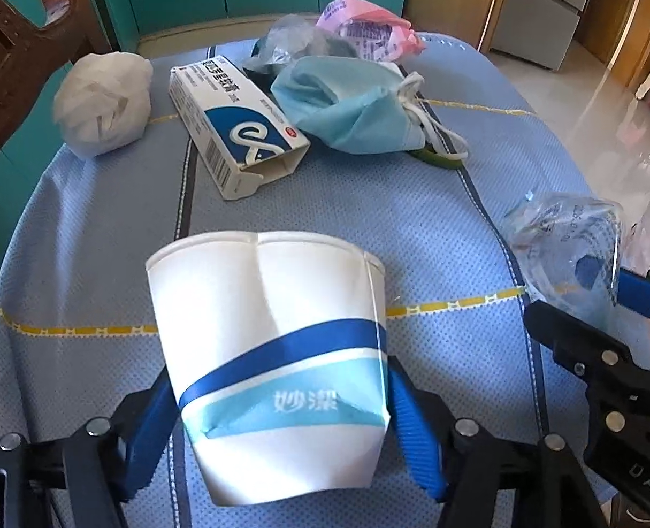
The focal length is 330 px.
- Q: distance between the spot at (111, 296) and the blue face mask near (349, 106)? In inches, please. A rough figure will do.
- 6 in.
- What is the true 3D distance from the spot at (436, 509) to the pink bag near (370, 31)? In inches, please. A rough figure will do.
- 11 in.
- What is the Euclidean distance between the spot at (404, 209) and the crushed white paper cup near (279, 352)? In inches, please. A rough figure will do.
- 4 in.
